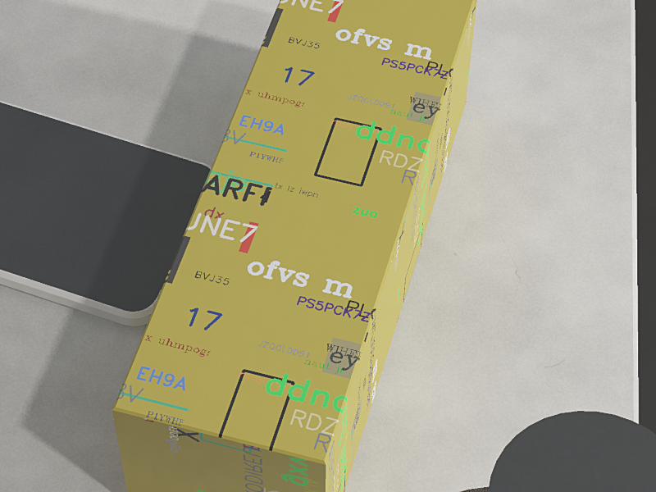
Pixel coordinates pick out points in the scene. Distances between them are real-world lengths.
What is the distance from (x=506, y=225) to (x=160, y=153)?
134 mm

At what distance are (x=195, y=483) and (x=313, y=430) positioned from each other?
2.05 inches

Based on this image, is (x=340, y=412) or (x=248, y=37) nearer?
(x=340, y=412)

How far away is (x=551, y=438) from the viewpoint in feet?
0.841

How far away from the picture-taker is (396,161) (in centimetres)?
59.8

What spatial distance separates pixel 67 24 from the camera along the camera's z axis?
0.720 m

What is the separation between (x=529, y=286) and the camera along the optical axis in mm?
647

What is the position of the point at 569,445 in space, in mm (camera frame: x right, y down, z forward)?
(35, 29, 256)

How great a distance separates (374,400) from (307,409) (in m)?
0.080

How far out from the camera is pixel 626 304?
643mm

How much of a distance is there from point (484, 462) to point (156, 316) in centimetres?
12.8

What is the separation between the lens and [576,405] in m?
0.618

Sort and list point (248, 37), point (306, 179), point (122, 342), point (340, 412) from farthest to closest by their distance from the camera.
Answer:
point (248, 37) > point (122, 342) > point (306, 179) > point (340, 412)

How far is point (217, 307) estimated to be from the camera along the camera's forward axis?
56.3cm

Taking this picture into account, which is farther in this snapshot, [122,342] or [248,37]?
[248,37]

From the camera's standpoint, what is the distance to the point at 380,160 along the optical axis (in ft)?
1.962

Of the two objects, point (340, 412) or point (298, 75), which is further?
point (298, 75)

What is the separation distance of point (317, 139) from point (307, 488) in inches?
4.90

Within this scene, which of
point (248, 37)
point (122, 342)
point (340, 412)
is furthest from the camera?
point (248, 37)

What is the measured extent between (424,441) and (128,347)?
0.111 meters

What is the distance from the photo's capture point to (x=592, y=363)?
2.060 feet

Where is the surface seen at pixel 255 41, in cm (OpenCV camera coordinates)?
(-2.9, -8.3, 71.5)

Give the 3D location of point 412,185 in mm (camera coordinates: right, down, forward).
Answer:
(28, -20, 592)
